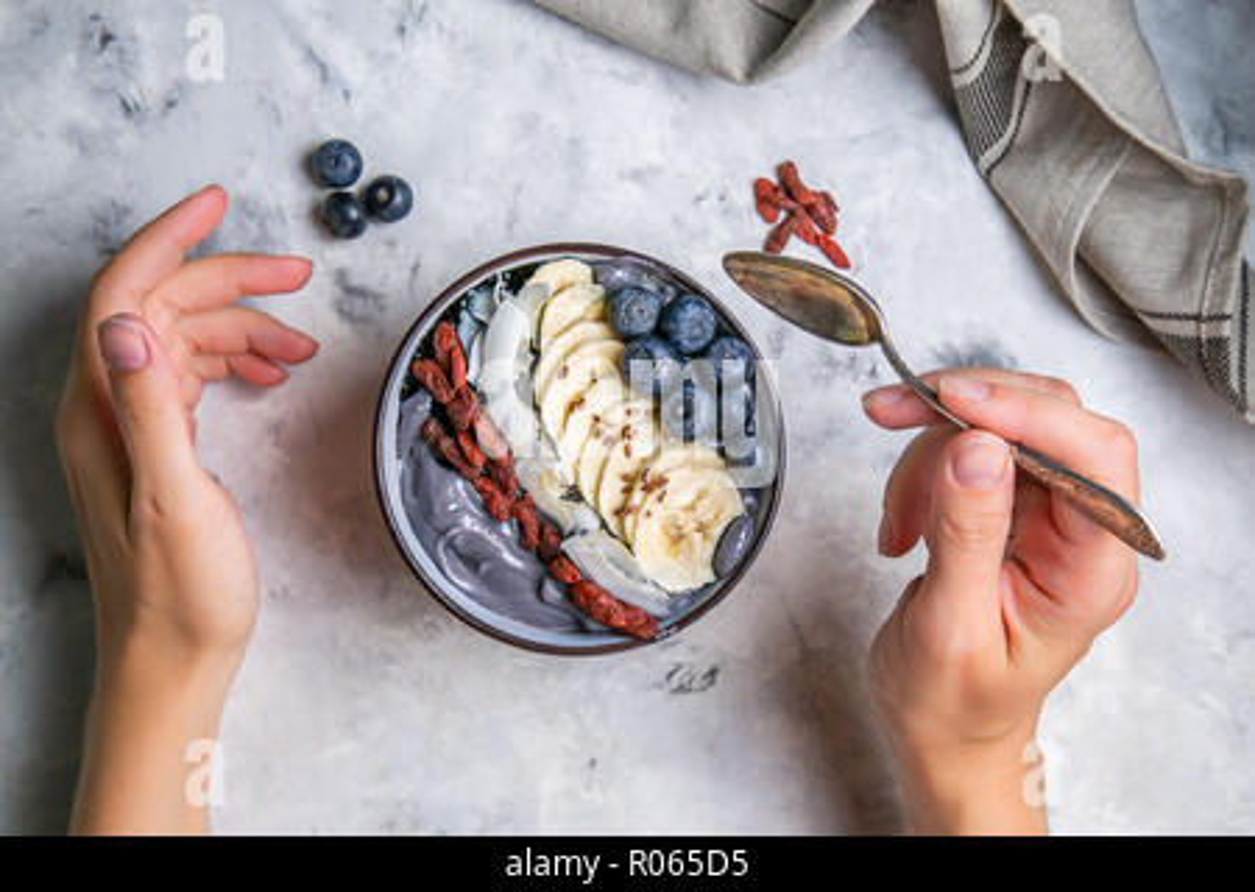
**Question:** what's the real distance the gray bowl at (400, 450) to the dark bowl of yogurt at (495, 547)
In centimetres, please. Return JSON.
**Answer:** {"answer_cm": 4.3}

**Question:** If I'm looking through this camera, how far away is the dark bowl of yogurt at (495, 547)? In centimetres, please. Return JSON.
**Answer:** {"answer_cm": 57.5}

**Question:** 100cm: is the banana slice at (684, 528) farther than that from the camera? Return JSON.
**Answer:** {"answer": false}

